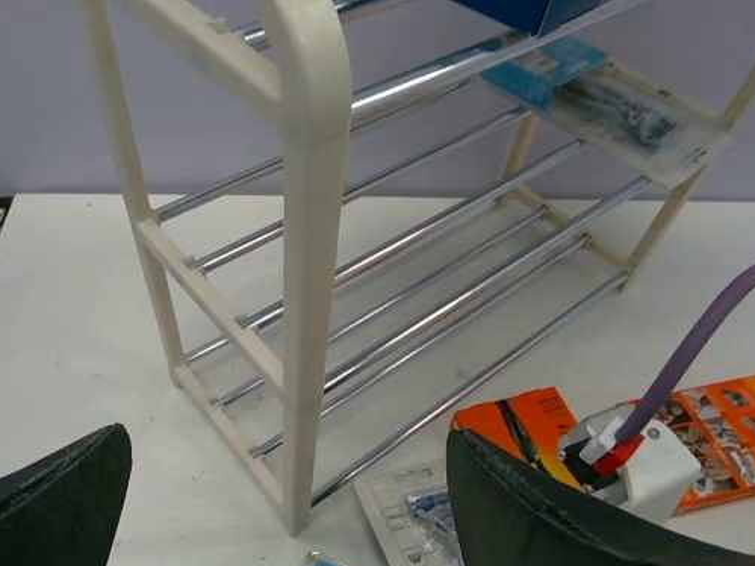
Does `assert z(the chrome rod at [406, 433]) <= z(the white shelf leg at [304, 32])` pass, with z the distance along the camera's optical axis?
Answer:
no
With fake shallow focus locked on the nearest part of the scene, which of the white shelf leg at [304, 32] or the chrome rod at [406, 433] would look crisper?
Answer:
the white shelf leg
